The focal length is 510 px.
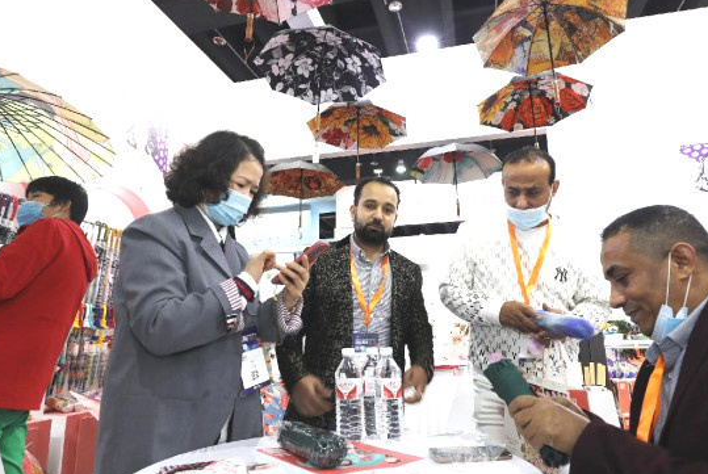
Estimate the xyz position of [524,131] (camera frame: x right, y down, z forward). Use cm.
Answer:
(248, -154, 750)

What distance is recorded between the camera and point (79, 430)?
12.6 feet

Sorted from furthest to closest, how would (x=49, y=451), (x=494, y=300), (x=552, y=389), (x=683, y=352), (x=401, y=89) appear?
1. (x=401, y=89)
2. (x=49, y=451)
3. (x=494, y=300)
4. (x=552, y=389)
5. (x=683, y=352)

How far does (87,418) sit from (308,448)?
11.0ft

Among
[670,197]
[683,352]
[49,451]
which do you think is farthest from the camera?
[670,197]

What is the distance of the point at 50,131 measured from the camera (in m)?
2.98

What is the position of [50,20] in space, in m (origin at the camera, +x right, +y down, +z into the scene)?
(-2.64, -1.88, 4.28)

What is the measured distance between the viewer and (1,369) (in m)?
2.20

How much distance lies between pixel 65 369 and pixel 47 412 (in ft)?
1.65

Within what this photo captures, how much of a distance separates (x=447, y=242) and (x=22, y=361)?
6560 mm

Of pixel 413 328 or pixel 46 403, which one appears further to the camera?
pixel 46 403

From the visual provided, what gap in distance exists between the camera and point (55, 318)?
2373 millimetres

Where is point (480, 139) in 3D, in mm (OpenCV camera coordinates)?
(1858, -1443, 7605)

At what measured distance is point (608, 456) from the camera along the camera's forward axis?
1.03 metres

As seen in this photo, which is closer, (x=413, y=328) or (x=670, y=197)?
(x=413, y=328)

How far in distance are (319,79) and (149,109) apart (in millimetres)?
2259

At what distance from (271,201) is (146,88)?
398 centimetres

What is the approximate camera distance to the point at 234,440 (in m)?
1.67

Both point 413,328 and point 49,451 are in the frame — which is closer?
point 413,328

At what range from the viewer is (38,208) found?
8.45 feet

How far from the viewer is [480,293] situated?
2.38 meters

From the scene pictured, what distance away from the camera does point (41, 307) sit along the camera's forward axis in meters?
2.32

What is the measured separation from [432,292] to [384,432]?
21.7 feet
